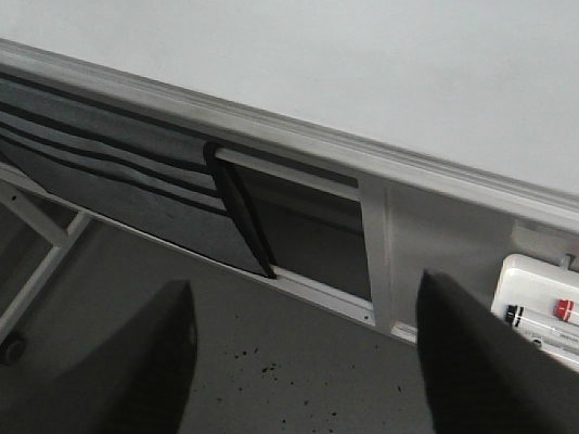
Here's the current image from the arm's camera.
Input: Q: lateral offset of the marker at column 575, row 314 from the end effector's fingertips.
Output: 18.6 centimetres right.
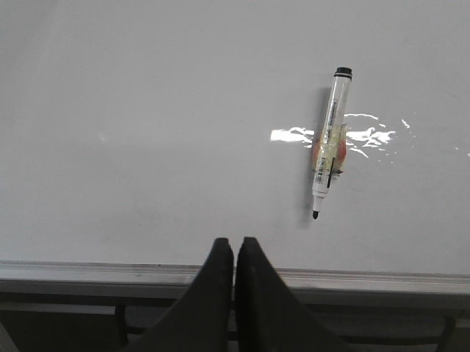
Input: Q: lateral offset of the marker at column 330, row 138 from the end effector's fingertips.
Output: 8.7 centimetres right.
